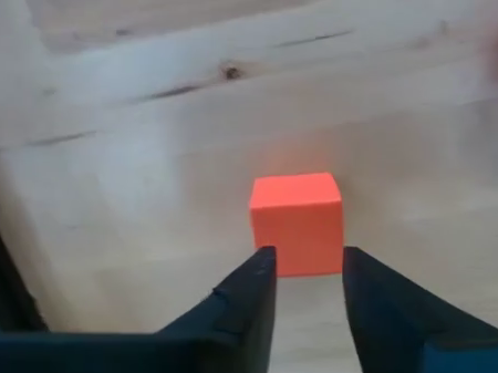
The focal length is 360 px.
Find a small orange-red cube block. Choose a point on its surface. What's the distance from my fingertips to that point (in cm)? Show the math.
Where the fingertips would meet: pixel (315, 265), depth: about 11.0 cm
Small orange-red cube block: pixel (296, 200), depth: about 11.6 cm
Ahead = object depth - fingertip depth = 11.6 - 11.0 = 0.6 cm
Right of the fingertips: about -0.6 cm
Down from the fingertips: about -2.0 cm
Distance = sqrt(ahead^2 + right^2 + down^2) = sqrt(0.6^2 + (-0.6)^2 + (-2.0)^2) = 2.2 cm
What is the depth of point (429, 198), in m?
0.146
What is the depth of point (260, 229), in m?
0.116
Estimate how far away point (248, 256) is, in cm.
15.6
